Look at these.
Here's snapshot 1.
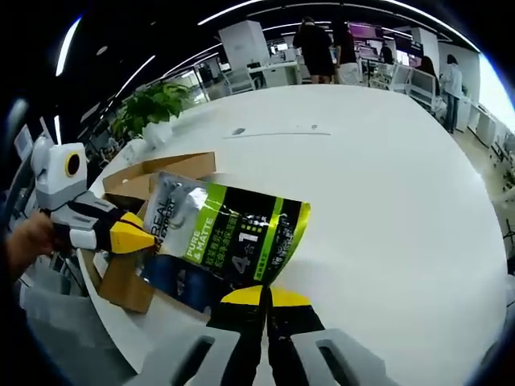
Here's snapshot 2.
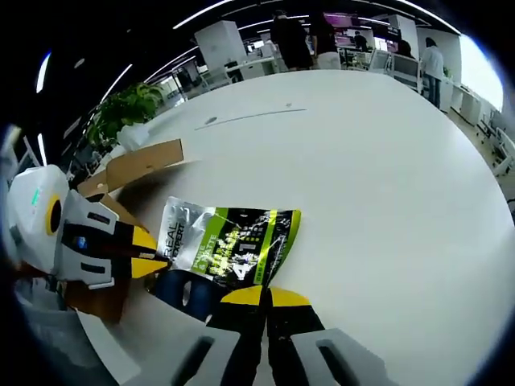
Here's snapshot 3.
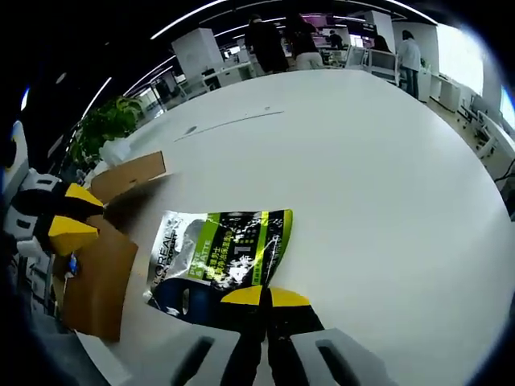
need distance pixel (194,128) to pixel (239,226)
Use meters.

0.378

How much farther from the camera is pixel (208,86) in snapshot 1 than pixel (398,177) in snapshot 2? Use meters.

3.965

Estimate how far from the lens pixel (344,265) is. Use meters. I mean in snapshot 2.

0.121

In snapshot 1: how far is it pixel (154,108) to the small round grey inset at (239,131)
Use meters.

0.410

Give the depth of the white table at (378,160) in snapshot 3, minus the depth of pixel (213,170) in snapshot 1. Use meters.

-0.136

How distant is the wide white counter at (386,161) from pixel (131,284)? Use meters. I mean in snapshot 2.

0.373

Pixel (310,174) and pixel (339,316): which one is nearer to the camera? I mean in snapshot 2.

pixel (339,316)

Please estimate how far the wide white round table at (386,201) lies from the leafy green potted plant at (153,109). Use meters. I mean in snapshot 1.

0.783

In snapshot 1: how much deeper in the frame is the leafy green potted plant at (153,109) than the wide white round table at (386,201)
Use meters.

0.286

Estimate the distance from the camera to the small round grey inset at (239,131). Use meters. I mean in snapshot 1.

0.456

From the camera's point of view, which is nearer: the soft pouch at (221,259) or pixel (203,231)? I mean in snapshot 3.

soft pouch at (221,259)

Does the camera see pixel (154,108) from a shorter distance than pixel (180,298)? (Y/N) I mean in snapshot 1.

N

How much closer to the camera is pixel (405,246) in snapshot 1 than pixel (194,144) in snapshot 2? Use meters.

0.183

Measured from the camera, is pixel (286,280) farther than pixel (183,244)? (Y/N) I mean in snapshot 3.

N

